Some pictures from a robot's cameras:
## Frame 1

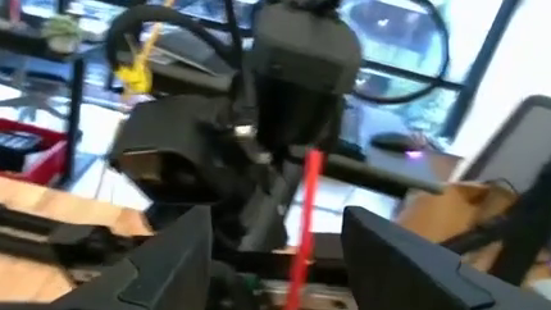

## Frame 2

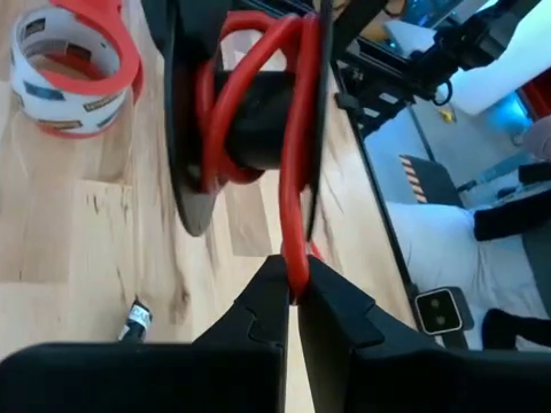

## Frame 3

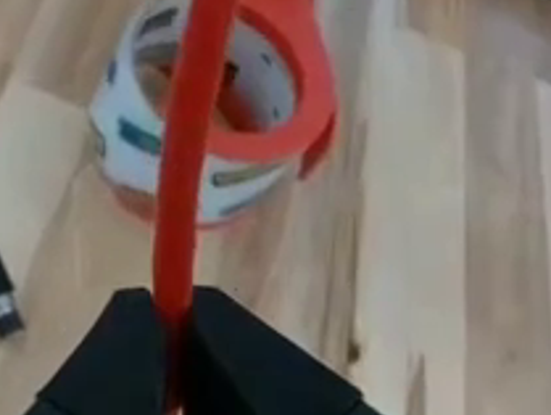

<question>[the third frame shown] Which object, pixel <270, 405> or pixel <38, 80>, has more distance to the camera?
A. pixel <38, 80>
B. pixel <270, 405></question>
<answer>A</answer>
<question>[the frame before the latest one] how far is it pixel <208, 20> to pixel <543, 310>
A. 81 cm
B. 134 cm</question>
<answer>A</answer>
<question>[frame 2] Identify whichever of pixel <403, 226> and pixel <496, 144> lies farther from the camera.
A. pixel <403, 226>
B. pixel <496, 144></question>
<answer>B</answer>
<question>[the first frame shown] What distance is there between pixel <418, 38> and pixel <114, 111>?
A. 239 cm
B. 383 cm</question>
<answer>A</answer>
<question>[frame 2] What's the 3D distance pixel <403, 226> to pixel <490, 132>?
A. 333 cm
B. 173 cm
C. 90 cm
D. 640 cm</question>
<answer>A</answer>
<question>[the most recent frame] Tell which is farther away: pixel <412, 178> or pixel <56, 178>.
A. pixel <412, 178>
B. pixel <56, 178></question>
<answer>A</answer>
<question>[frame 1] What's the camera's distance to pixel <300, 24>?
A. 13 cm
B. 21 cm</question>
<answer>B</answer>
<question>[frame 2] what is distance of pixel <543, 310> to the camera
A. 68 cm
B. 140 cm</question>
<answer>A</answer>
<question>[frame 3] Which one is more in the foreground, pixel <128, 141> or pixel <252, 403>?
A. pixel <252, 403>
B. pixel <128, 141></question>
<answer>A</answer>
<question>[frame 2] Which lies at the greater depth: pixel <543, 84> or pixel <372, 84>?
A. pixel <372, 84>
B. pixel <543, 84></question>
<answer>B</answer>
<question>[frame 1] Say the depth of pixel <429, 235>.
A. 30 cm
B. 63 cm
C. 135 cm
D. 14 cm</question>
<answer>C</answer>
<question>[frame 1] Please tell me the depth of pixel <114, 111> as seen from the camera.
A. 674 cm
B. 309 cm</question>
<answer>B</answer>
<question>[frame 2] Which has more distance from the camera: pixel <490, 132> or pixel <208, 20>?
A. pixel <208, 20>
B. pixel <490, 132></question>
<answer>B</answer>
